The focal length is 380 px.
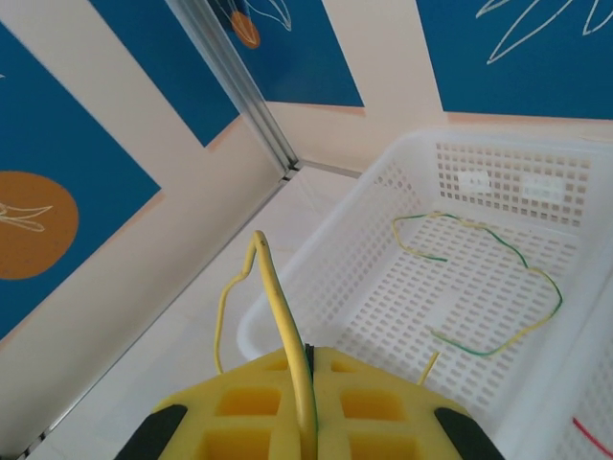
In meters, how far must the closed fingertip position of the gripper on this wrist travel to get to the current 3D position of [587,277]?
0.27

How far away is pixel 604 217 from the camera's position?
1.142ft

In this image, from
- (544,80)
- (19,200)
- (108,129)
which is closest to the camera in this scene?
(544,80)

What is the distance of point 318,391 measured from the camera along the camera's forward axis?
0.227 ft

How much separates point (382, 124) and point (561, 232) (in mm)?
262

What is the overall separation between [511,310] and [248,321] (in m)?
0.27

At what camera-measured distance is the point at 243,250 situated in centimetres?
65.2

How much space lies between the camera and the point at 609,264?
0.893 feet

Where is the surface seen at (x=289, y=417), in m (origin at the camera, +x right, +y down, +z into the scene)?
(-0.002, 0.031, 0.061)

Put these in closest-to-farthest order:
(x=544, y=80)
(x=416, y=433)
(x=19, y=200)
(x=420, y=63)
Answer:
(x=416, y=433), (x=544, y=80), (x=420, y=63), (x=19, y=200)

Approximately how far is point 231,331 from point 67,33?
476 mm

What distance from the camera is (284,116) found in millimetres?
703

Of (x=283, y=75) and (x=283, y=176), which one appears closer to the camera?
(x=283, y=75)

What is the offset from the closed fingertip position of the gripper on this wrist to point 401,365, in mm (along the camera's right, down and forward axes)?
(100, 108, 298)

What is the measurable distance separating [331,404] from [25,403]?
75.5 cm

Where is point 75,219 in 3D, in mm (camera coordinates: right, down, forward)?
(-359, -16, 585)

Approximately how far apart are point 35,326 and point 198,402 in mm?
672

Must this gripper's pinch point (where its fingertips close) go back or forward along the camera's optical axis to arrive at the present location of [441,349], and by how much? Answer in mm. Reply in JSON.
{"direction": "forward", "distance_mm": 290}

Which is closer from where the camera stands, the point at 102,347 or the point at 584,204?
the point at 584,204

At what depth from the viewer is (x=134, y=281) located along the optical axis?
0.67 m

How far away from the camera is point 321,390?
7.0 centimetres

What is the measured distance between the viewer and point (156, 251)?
68.7cm

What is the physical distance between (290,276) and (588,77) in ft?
1.07

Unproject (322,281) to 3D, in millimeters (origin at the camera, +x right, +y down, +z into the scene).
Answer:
(21, 60, 439)

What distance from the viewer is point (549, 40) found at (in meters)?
0.31

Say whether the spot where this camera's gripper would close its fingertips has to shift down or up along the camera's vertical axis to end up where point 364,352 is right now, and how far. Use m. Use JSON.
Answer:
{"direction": "down", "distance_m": 0.103}

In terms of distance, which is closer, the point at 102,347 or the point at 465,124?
the point at 465,124
